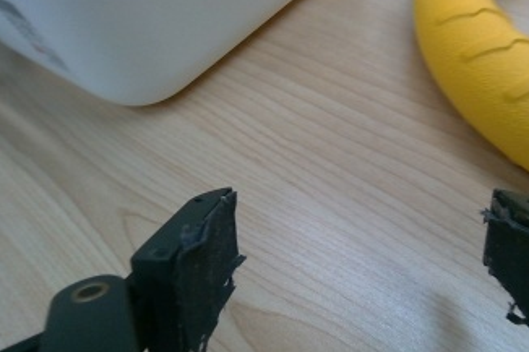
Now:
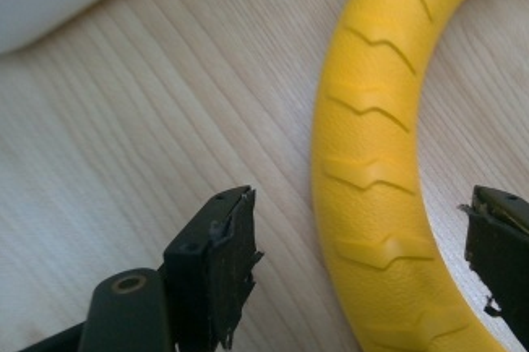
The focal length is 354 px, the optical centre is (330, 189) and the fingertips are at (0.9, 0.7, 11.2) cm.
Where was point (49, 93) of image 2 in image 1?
[197, 121]
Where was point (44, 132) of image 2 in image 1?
[199, 146]
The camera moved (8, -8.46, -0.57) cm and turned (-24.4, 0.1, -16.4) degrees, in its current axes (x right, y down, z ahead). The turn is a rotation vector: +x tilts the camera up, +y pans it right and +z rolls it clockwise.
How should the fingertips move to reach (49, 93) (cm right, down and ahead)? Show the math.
Match in image 1: (197, 121)
Lens distortion: small
With the camera's turn undone = (197, 121) rotated by (24.4, -0.1, 16.4) degrees = (221, -107)
Parallax in y = -107 - 93 = -200 px
Pixels from centre = -107 - 189 = -296 px
Depth = (focal length · move down - pixels from centre · move ahead) / parallax = (354 · (-8.46) - (-296) · (-0.57)) / (-200) = (-2994.84 - 168.72) / (-200) = -3163.56 / (-200) = 15.8 cm
Right of the camera ≈ -12.7 cm
Down from the camera ≈ -4.3 cm
Offset = (right, down, depth) - fingertips = (-12.7, -4.3, 15.8) - (0.9, 0.7, 11.2) = (-13.6, -5.0, 4.6) cm
Between the fingers? no
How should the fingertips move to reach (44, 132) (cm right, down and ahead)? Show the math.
Match in image 1: (199, 146)
Lens distortion: small
With the camera's turn undone = (199, 146) rotated by (24.4, -0.1, 16.4) degrees = (219, -70)
Parallax in y = -70 - 132 = -202 px
Pixels from centre = -70 - 189 = -259 px
Depth = (focal length · move down - pixels from centre · move ahead) / parallax = (354 · (-8.46) - (-259) · (-0.57)) / (-202) = (-2994.84 - 147.63) / (-202) = -3142.47 / (-202) = 15.6 cm
Right of the camera ≈ -12.8 cm
Down from the camera ≈ -2.5 cm
Offset = (right, down, depth) - fingertips = (-12.8, -2.5, 15.6) - (0.9, 0.7, 11.2) = (-13.7, -3.2, 4.4) cm
Between the fingers? no
